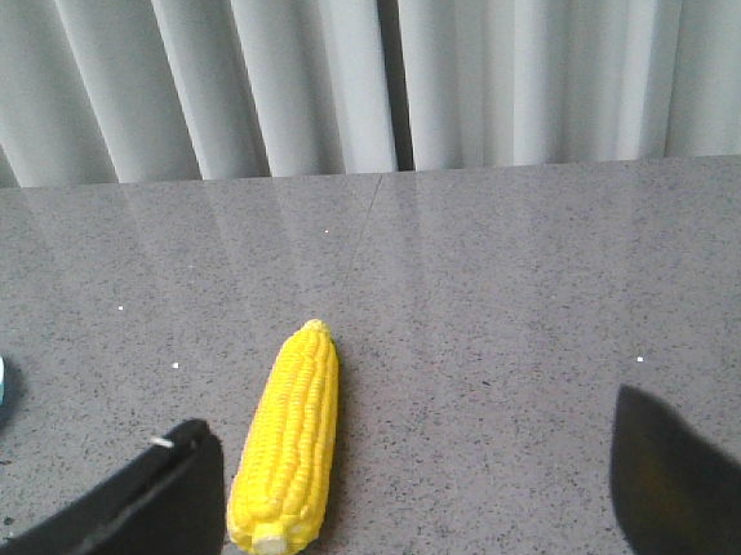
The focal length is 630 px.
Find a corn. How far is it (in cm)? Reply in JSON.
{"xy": [276, 504], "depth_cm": 31.1}
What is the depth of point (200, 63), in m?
0.710
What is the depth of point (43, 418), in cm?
44.1
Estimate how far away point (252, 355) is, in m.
0.481
